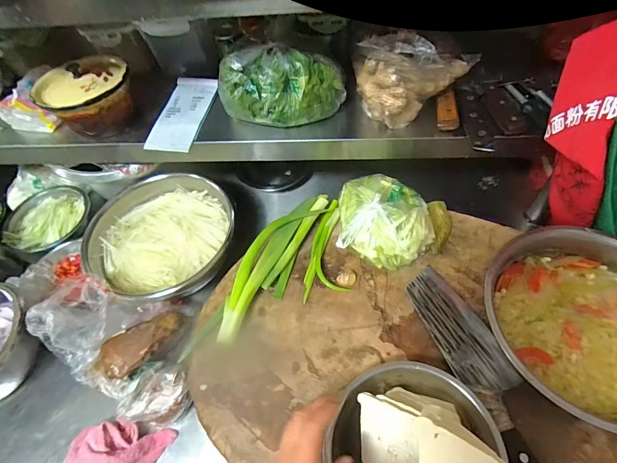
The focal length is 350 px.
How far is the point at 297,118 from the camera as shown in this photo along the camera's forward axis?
0.558 m

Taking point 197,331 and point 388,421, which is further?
point 197,331

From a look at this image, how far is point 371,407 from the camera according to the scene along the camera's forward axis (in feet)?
1.271

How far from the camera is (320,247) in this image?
1.839 ft

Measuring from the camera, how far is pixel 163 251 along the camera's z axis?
0.645m

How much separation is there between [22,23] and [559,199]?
980 millimetres

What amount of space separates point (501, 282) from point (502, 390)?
136 millimetres

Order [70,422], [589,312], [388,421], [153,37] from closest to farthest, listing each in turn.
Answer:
[388,421] < [589,312] < [70,422] < [153,37]

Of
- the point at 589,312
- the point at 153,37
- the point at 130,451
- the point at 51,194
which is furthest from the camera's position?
the point at 51,194

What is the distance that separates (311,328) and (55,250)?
1.803 ft

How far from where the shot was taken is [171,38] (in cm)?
64.5

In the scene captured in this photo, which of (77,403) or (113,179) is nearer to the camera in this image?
(77,403)

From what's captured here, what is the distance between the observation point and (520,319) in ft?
1.438

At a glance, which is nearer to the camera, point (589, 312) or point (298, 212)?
point (589, 312)

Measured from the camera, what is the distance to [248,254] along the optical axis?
54.0cm

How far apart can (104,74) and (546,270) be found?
0.737 metres

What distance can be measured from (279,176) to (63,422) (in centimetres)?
58.6

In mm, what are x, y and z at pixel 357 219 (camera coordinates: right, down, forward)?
(73, -18, 517)

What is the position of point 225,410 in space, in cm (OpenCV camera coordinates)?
(-10.7, 23.1, 45.9)

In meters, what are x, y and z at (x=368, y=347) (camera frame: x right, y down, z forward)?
(0.083, 0.160, 0.480)

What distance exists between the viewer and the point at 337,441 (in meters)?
0.395

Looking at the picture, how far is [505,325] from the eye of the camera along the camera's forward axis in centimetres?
44.0

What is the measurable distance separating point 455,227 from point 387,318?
193mm
